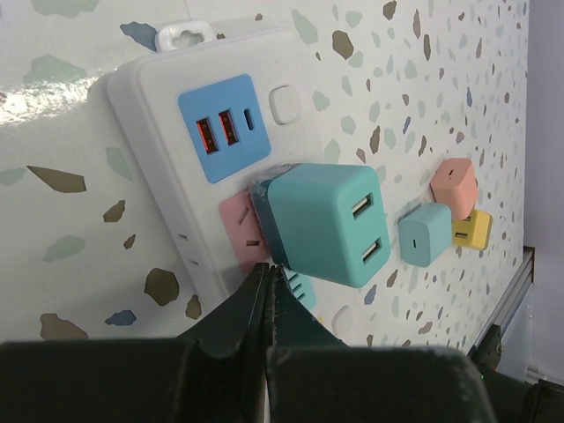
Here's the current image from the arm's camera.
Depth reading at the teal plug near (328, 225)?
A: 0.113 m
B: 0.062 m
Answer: A
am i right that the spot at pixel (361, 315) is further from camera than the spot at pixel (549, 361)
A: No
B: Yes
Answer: A
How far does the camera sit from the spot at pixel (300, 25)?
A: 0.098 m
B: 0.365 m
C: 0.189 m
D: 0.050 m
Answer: C
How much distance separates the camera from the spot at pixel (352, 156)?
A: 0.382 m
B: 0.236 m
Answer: B
